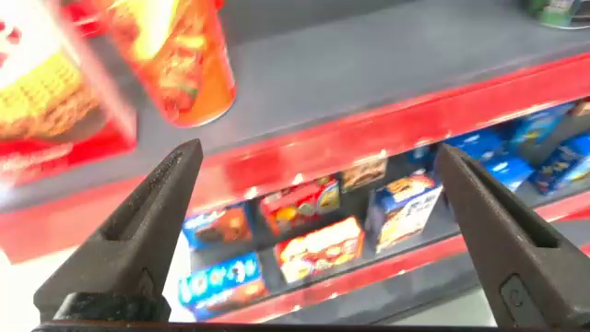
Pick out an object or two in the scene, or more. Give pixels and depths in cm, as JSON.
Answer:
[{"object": "red chip can", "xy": [180, 55], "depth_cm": 19.9}, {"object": "wafer box", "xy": [46, 101], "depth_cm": 18.2}]

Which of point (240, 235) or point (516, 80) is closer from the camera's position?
point (516, 80)

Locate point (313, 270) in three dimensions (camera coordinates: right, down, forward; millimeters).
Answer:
(32, 179, 535)

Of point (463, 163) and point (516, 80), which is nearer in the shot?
point (463, 163)

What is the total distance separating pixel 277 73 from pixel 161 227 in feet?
0.704

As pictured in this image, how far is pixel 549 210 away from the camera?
0.619 meters

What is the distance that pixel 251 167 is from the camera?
0.760 ft

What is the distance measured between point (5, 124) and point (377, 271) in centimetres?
55.4

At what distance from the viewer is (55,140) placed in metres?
0.203

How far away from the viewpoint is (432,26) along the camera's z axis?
30.2 cm

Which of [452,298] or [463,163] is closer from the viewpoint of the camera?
[463,163]

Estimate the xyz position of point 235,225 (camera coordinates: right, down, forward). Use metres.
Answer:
(-0.116, 0.107, 0.582)

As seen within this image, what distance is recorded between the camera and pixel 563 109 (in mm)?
598

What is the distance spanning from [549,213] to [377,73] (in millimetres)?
609

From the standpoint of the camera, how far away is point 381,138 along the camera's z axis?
24.6cm

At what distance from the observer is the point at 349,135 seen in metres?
0.238

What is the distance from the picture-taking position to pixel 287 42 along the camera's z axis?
30.4 cm

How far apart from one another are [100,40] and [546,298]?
0.420m
